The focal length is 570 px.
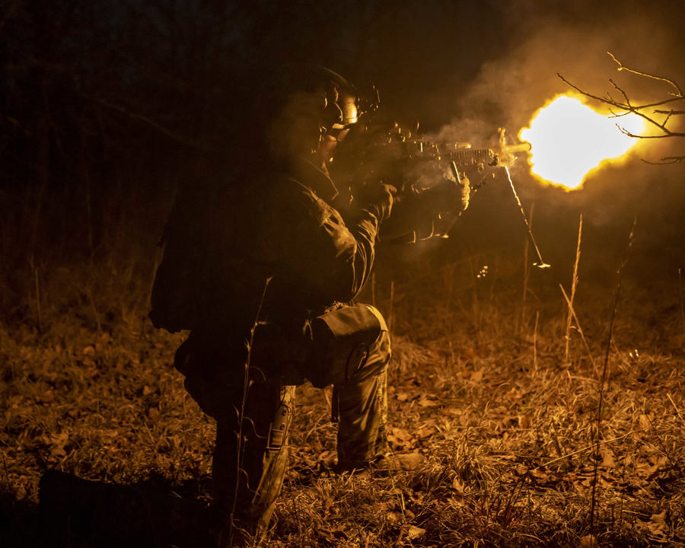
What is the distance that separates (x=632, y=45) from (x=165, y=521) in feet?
25.8

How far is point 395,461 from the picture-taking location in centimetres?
347

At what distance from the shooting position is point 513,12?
898 cm

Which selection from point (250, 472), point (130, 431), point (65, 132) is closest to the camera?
point (250, 472)

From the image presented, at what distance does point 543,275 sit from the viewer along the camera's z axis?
7500 millimetres

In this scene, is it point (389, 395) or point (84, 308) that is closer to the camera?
point (389, 395)

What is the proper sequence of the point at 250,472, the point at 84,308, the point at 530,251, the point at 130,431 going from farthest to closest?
the point at 530,251
the point at 84,308
the point at 130,431
the point at 250,472

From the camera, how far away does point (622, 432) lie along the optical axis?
368 cm

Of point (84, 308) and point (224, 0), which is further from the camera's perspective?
point (224, 0)

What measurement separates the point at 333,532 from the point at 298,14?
7887 mm

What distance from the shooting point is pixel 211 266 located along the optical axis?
2723mm

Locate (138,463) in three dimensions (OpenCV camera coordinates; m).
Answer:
(-1.33, 1.23, 3.72)

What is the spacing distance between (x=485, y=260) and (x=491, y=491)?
5106 millimetres

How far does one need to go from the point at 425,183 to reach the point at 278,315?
139 centimetres

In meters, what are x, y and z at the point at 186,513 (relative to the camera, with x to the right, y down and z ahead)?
(-0.73, 1.13, 2.70)

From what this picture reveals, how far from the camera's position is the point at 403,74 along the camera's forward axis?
29.6 feet

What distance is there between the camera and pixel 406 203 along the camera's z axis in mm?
3482

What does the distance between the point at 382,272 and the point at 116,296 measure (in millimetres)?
3400

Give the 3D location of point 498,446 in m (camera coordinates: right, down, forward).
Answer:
(1.00, 1.10, 3.64)

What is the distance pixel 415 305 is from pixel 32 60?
5.43 m

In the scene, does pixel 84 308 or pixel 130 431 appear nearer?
pixel 130 431

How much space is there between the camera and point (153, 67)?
842 centimetres

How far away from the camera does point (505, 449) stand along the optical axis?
359 cm
